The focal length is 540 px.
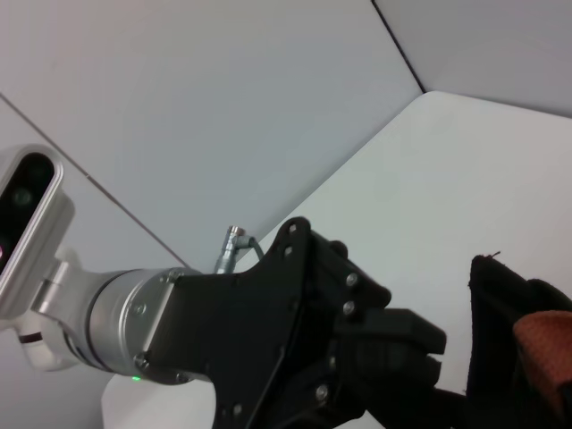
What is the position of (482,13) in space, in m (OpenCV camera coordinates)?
(0.191, -0.203, 0.548)

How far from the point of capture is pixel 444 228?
1.753 feet

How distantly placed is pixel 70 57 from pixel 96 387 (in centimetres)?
43.5

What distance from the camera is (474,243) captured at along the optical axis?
0.50 meters

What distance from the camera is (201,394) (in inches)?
22.95

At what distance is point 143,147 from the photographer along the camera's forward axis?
653mm

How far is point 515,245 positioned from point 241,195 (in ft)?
1.20

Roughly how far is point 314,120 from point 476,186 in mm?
252

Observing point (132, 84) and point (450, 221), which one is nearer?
point (450, 221)

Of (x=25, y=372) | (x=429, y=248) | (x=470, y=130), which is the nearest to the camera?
(x=429, y=248)

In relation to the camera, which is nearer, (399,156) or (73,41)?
(73,41)

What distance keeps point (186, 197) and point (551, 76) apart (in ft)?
1.43

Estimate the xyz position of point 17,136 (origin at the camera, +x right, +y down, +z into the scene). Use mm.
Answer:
(-301, -87, 599)

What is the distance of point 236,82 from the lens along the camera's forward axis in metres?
0.67

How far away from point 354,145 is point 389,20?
16.7 centimetres

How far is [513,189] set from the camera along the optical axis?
51.7cm

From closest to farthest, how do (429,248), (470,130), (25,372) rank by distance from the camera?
(429,248) → (470,130) → (25,372)

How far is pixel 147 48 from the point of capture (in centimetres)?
61.5

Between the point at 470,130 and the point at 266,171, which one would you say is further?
the point at 266,171

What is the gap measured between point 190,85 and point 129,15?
0.10 m

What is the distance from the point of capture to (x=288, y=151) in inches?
28.50

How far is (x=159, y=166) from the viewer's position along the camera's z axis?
669 mm

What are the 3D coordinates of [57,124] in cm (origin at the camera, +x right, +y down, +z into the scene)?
(-26.2, -10.2, 61.0)
